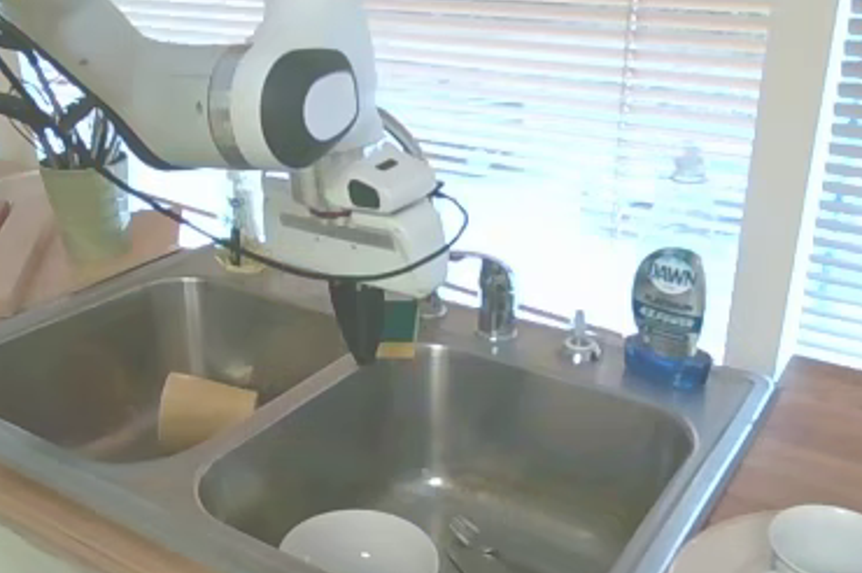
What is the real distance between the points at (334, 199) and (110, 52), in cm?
20.6
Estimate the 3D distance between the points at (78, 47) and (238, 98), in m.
0.110
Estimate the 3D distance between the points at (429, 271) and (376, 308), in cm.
10.1
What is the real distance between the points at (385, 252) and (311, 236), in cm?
9.1
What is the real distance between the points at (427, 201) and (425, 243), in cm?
3.8
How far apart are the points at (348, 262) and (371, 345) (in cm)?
9.4
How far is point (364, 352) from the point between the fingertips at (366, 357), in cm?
2.0
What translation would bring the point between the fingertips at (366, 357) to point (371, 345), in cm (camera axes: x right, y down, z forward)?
0.5, -1.2, -1.8
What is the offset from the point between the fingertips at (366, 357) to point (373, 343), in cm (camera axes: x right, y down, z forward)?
0.7, -1.4, -1.6
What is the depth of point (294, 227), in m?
0.841
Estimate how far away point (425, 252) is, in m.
0.752
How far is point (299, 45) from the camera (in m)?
0.663
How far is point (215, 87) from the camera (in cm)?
65.2
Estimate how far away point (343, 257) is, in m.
0.812
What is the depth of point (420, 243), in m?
0.747
